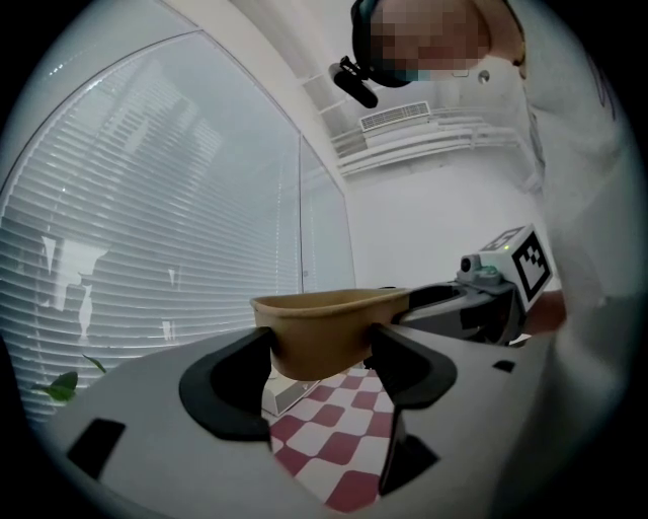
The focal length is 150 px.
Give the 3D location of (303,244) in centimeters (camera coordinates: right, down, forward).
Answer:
(-10.4, -6.9, 84.4)

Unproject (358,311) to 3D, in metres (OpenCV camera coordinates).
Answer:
(0.023, 0.034, 0.091)

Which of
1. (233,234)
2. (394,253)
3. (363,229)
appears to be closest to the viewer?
(233,234)

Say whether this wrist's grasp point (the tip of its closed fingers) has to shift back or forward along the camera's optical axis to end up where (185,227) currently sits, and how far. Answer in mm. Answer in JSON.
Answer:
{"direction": "forward", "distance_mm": 223}

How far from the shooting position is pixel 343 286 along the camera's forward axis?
1.32 meters

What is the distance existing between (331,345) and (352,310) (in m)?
0.02

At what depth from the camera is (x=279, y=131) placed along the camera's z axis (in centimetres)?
78.0

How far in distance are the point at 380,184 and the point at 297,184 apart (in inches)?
60.59

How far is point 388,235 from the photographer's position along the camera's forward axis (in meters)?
1.78

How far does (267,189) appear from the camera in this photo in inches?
25.72

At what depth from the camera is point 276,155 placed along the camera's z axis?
0.74 m

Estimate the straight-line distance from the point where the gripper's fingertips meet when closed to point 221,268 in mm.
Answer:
446

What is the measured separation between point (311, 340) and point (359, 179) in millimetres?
2402

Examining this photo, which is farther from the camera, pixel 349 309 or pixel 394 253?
pixel 394 253

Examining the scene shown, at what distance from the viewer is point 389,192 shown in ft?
6.12

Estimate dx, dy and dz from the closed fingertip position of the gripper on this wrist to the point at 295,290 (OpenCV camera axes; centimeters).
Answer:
(-13.8, 10.9, 61.6)

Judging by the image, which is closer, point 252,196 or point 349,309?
point 349,309

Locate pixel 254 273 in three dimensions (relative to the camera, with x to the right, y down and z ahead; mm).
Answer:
(-250, 60, 540)

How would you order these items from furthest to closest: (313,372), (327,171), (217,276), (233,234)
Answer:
(327,171)
(233,234)
(217,276)
(313,372)

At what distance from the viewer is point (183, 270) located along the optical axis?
1.045 ft

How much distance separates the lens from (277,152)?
29.31 inches

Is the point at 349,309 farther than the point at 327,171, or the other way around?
the point at 327,171

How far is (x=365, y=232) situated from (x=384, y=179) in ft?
2.76

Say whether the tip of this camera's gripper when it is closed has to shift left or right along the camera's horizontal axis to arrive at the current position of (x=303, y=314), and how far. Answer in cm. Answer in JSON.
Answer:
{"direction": "left", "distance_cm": 1.8}

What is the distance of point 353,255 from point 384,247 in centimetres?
38.7

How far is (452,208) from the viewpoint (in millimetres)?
1476

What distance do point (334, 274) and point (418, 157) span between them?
2.12m
